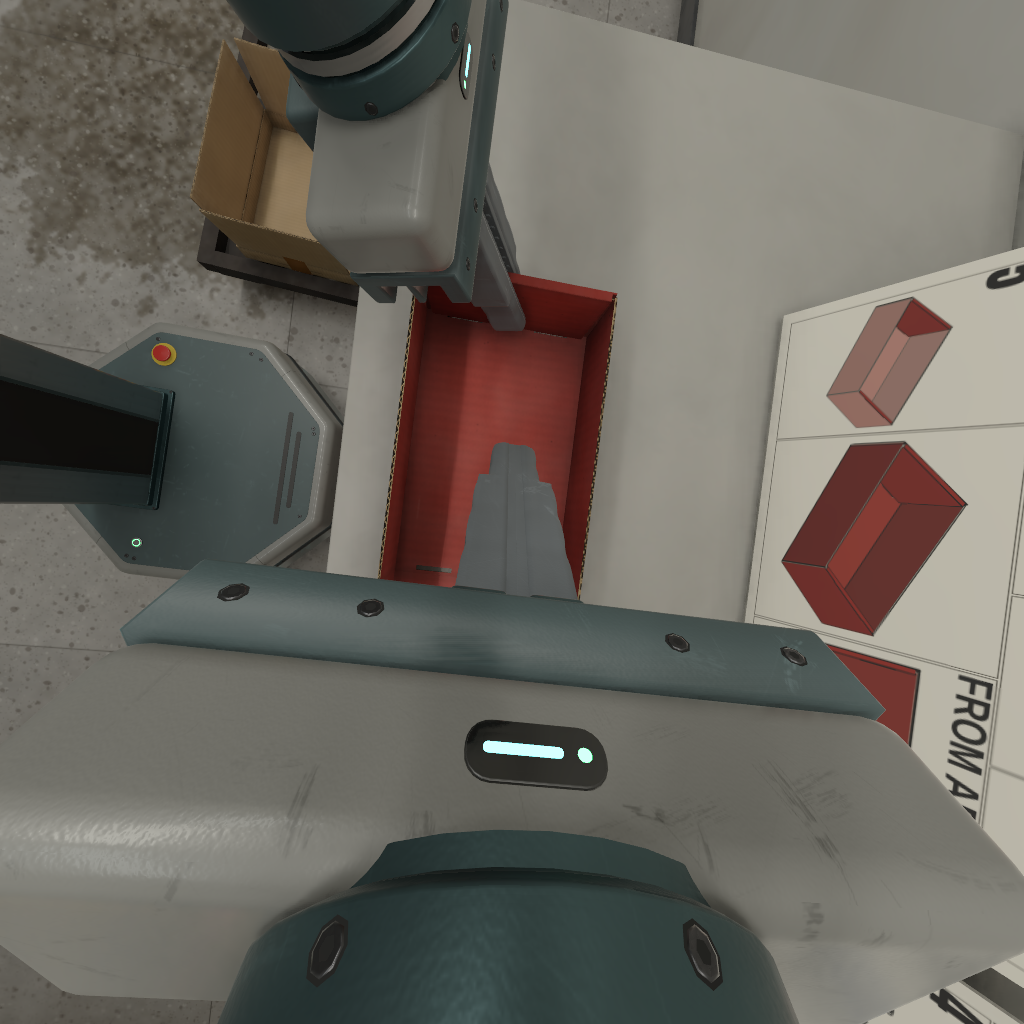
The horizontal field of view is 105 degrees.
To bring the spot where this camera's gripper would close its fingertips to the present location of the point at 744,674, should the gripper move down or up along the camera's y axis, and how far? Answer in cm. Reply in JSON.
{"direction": "down", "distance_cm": 5.4}

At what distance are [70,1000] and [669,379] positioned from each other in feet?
6.891

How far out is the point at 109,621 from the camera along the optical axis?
1057 millimetres

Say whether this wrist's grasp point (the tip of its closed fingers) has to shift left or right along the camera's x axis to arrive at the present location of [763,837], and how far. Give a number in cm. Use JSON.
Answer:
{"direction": "right", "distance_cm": 3.1}

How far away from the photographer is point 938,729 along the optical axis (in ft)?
0.801

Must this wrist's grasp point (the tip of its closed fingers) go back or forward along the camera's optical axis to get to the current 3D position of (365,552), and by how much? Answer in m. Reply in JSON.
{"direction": "forward", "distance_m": 0.100}

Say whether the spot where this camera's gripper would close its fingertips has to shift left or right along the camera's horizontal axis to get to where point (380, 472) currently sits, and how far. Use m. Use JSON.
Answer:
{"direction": "left", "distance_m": 0.104}

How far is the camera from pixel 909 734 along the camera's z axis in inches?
9.99

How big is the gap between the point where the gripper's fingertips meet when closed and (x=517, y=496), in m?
0.063

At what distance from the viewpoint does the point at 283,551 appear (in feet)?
2.864

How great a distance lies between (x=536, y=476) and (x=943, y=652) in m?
0.292

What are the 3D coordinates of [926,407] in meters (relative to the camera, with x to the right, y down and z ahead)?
(0.280, -0.071, 0.263)

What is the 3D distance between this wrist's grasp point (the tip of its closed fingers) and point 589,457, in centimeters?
8.8

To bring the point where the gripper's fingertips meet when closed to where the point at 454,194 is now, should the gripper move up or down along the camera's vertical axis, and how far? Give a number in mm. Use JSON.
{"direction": "up", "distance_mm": 88}

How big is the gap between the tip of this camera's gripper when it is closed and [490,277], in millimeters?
111

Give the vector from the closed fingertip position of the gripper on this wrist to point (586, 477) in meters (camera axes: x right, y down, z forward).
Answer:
(0.053, 0.000, 0.068)

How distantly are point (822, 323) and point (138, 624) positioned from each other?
435mm

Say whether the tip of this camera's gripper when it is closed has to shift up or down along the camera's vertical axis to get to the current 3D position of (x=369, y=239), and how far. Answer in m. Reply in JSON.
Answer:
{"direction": "up", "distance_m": 0.068}

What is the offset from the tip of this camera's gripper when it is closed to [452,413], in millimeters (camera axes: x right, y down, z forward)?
(-47, -54, 104)

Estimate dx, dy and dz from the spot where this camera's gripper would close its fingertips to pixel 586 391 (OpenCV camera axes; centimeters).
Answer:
(5.8, -6.9, 9.5)
